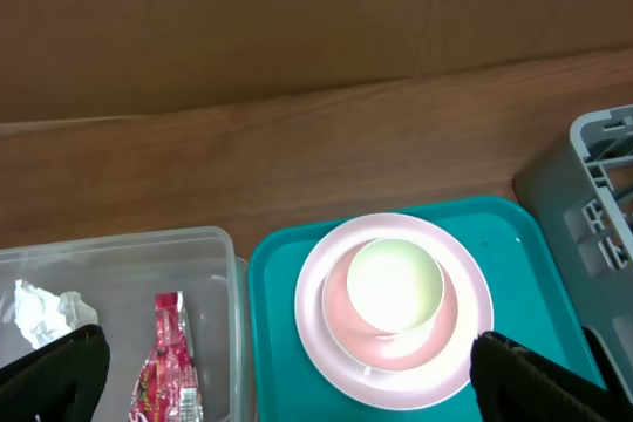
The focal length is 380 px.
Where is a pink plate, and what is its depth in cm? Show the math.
Position in the image: (403, 390)
Endpoints: (352, 397), (429, 224)
Span in pixels = √((429 - 352)² + (397 - 224)²) = 189 px
Physical span ≈ 18.2 cm
Distance from the camera = focal length × physical span / span in pixels = 380 × 18.2 / 189 = 36.6 cm
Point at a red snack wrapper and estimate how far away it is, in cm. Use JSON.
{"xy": [167, 400], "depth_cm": 35.7}
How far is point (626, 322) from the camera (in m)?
0.307
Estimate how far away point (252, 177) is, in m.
0.467
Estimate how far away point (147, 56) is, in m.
0.449
